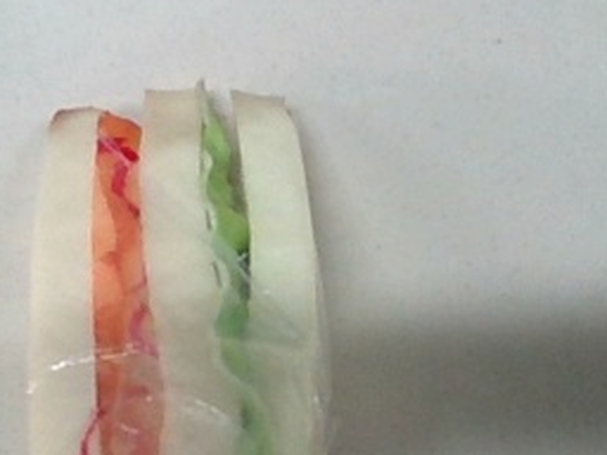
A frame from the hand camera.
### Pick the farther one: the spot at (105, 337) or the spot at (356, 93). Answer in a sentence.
The spot at (356, 93) sits farther back.

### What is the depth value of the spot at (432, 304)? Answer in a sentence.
The spot at (432, 304) sits about 7.8 inches away.

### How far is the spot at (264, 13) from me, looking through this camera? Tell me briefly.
Roughly 7.7 inches.

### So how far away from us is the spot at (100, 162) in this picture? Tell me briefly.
Maybe 6.7 inches.

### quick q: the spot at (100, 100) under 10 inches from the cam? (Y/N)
Y

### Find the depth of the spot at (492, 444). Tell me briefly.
7.8 inches.

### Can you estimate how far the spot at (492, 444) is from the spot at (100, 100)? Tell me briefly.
4.4 inches

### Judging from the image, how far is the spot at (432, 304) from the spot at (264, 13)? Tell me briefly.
About 2.8 inches, straight-line.

